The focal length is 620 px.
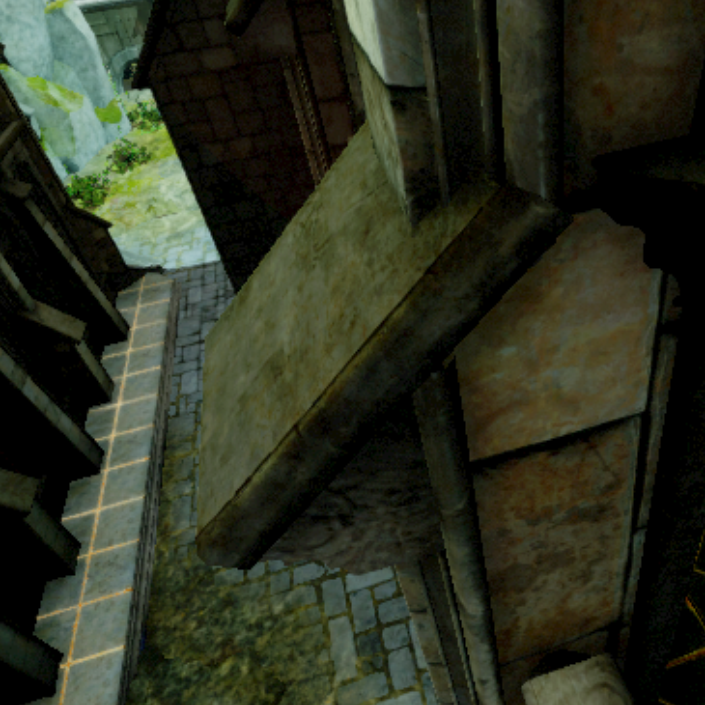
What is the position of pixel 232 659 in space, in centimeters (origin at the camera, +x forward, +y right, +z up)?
(1121, -197, -532)

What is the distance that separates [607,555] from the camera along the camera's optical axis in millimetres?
2082

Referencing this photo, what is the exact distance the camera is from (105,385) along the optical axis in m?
17.0

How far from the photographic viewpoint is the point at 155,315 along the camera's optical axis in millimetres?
19813

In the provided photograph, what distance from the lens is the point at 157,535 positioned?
13.7 meters

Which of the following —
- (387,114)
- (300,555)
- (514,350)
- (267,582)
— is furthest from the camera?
(267,582)

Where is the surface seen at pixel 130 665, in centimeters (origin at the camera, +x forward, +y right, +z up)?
(1150, -371, -541)

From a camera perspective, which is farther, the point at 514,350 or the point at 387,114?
the point at 514,350

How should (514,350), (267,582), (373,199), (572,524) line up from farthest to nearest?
(267,582) > (572,524) > (373,199) > (514,350)

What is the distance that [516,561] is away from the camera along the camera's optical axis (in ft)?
6.55

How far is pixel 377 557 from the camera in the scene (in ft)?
5.85

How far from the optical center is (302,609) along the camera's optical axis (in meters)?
11.6

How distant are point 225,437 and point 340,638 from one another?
10.4 m

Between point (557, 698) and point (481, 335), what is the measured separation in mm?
1600

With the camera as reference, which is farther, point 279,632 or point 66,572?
point 66,572

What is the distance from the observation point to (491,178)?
1149mm

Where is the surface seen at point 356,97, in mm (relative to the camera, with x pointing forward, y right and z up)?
(4080, 52, 1659)

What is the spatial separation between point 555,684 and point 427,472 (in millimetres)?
1249

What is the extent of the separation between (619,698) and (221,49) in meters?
12.2

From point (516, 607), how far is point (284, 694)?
971 cm

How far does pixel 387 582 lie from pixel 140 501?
230 inches

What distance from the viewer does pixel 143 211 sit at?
2622cm

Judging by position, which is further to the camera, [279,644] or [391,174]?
[279,644]
